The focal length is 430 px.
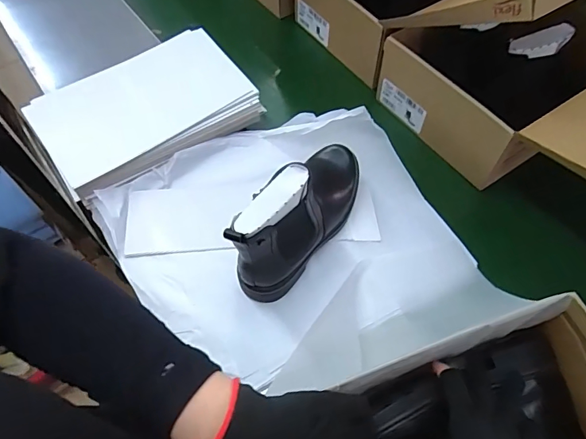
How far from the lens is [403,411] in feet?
1.302

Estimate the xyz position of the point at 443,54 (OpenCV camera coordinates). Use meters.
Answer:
(0.255, -0.280, 0.726)

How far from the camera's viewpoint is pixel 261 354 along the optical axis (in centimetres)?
50.5

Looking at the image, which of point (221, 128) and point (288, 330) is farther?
point (221, 128)

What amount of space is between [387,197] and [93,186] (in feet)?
1.392

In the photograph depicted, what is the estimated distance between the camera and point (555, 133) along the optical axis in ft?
1.892

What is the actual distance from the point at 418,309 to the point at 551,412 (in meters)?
0.175

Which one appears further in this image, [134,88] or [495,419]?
[134,88]

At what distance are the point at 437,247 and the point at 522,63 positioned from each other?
400 mm

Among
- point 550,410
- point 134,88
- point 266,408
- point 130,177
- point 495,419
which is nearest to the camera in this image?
point 266,408

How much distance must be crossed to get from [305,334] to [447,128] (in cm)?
38.6

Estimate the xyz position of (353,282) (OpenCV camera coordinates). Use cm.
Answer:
(7.9, 8.2, 55.2)

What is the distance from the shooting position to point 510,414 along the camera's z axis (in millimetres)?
392

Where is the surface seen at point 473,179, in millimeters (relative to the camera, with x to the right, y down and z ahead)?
(281, -62, 664)

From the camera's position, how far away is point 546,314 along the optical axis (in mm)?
435

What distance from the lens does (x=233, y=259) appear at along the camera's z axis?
1.858 feet

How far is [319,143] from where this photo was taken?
655 millimetres

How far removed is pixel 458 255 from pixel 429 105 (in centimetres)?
24.5

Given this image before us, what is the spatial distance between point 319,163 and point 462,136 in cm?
22.6

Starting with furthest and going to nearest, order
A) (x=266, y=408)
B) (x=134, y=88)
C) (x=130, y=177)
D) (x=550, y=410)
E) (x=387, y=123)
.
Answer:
1. (x=387, y=123)
2. (x=134, y=88)
3. (x=130, y=177)
4. (x=550, y=410)
5. (x=266, y=408)

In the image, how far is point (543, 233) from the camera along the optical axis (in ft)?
2.122

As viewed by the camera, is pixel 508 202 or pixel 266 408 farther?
pixel 508 202

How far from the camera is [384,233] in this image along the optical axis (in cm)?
61.5
